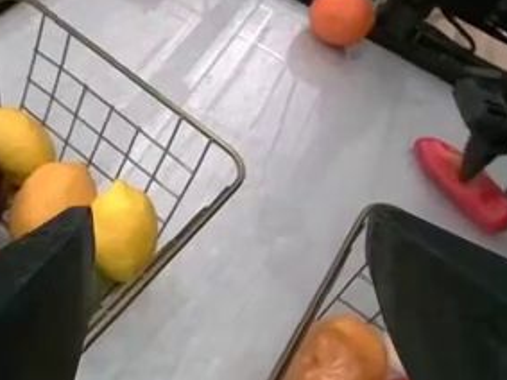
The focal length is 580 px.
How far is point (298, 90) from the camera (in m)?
0.658
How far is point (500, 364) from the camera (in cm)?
6.9
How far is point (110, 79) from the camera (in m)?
0.582
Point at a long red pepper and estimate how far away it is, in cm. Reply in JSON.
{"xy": [481, 199], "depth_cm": 57.2}
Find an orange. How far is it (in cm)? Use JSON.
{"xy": [341, 13], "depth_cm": 69.5}
